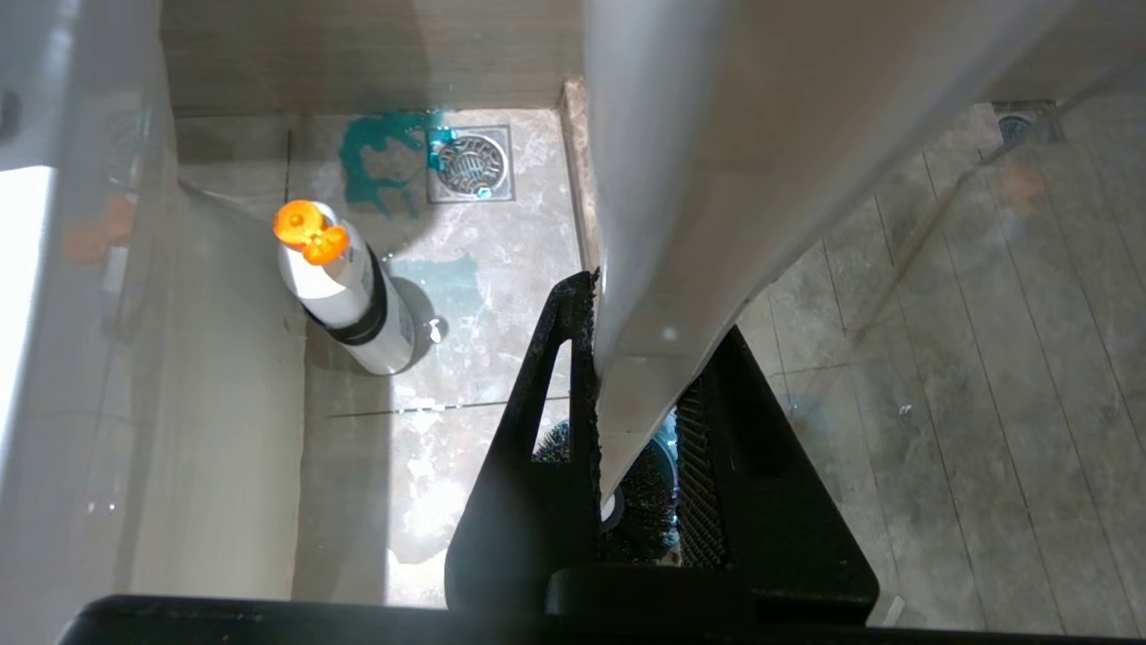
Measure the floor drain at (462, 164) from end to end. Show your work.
Real size ≈ 9.0 cm
Edge pixels: (434, 165), (510, 163)
Apparent size = √((510 - 434)² + (165 - 163)²) = 76 px
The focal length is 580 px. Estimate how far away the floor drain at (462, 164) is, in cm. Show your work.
Depth = focal length · real size / apparent size = 580 · 9.0 / 76 = 68.7 cm
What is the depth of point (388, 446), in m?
0.585
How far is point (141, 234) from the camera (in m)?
0.275
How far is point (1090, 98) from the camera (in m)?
0.813
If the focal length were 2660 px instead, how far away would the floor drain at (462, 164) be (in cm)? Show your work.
Depth = focal length · real size / apparent size = 2660 · 9.0 / 76 = 315.0 cm
